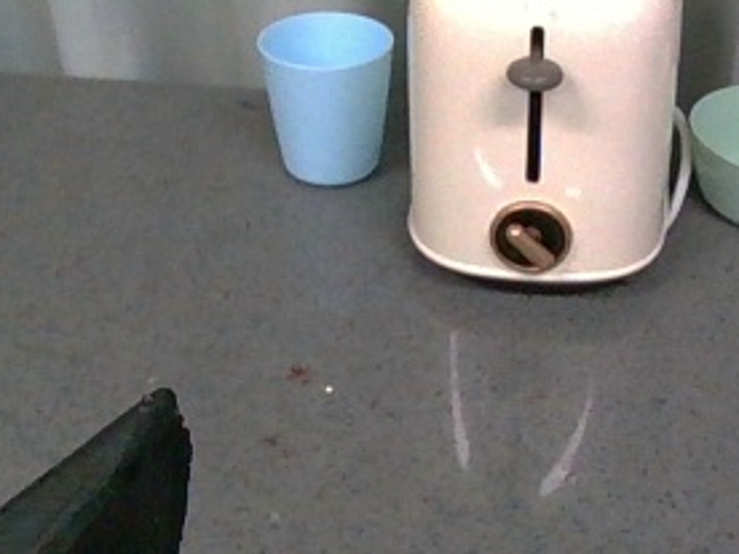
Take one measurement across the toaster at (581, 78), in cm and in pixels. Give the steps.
Actual size ≈ 12.5 cm
Opposite edges: (408, 78), (676, 78)
Apparent size = 676 - 408 = 268 px
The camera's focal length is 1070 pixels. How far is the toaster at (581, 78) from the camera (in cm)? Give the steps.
Distance = focal length × actual size / apparent size = 1070 × 12.5 / 268 = 49.9 cm
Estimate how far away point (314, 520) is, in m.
0.421
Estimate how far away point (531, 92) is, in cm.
47.7
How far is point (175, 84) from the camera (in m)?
0.775
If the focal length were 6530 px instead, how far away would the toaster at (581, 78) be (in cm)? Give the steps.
Distance = focal length × actual size / apparent size = 6530 × 12.5 / 268 = 304.6 cm
